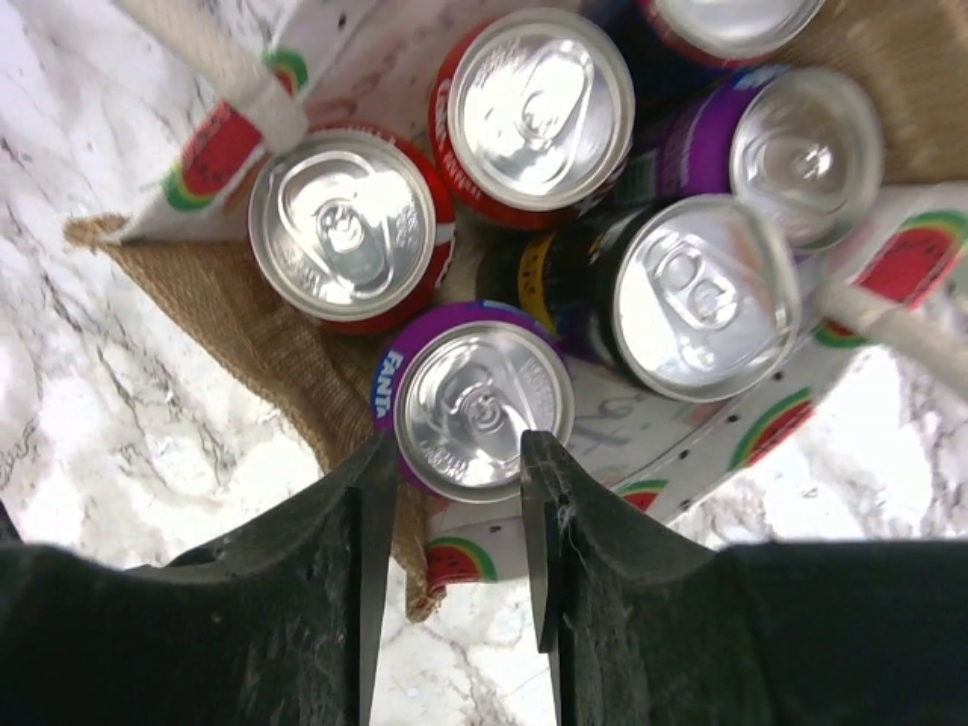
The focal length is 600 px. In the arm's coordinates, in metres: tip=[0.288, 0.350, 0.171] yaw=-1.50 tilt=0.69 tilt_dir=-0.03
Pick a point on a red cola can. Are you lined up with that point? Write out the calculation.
Red cola can: pixel (533, 99)
Where the gripper would land, going straight down: (454, 413)
Offset right in the image ≈ 0.024 m
Offset up in the image ≈ 0.089 m
Image right, in the arm's axes = (cos(yaw), sin(yaw)) = (cos(-1.50), sin(-1.50)) = (0.071, -0.997)
Image up, in the arm's axes = (-sin(yaw), cos(yaw)) = (0.997, 0.071)
Move = offset right × image right + offset up × image up = 0.024 × (0.071, -0.997) + 0.089 × (0.997, 0.071) = (0.090, -0.018) m
Goal = tip + move = (0.288, 0.350) + (0.090, -0.018) = (0.378, 0.332) m
Length of the move = √(0.090² + (-0.018)²) = 0.092 m
Lined up (within 0.02 m)? 0.092 ≥ 0.02, so no
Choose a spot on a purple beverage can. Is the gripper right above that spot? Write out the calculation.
Purple beverage can: pixel (788, 139)
Where the gripper would land, going straight down: (454, 413)
Offset right in the image ≈ 0.102 m
Offset up in the image ≈ 0.079 m
Image right, in the arm's axes = (cos(yaw), sin(yaw)) = (cos(-1.50), sin(-1.50)) = (0.071, -0.997)
Image up, in the arm's axes = (-sin(yaw), cos(yaw)) = (0.997, 0.071)
Move = offset right × image right + offset up × image up = 0.102 × (0.071, -0.997) + 0.079 × (0.997, 0.071) = (0.086, -0.096) m
Goal = tip + move = (0.288, 0.350) + (0.086, -0.096) = (0.374, 0.254) m
Length of the move = √(0.086² + (-0.096)²) = 0.129 m
Lined up (within 0.02 m)? 0.129 ≥ 0.02, so no
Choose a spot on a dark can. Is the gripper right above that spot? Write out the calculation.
Dark can: pixel (676, 298)
Where the gripper would land, going straight down: (454, 413)
Offset right in the image ≈ 0.057 m
Offset up in the image ≈ 0.034 m
Image right, in the arm's axes = (cos(yaw), sin(yaw)) = (cos(-1.50), sin(-1.50)) = (0.071, -0.997)
Image up, in the arm's axes = (-sin(yaw), cos(yaw)) = (0.997, 0.071)
Move = offset right × image right + offset up × image up = 0.057 × (0.071, -0.997) + 0.034 × (0.997, 0.071) = (0.038, -0.054) m
Goal = tip + move = (0.288, 0.350) + (0.038, -0.054) = (0.326, 0.296) m
Length of the move = √(0.038² + (-0.054)²) = 0.066 m
Lined up (within 0.02 m)? 0.066 ≥ 0.02, so no
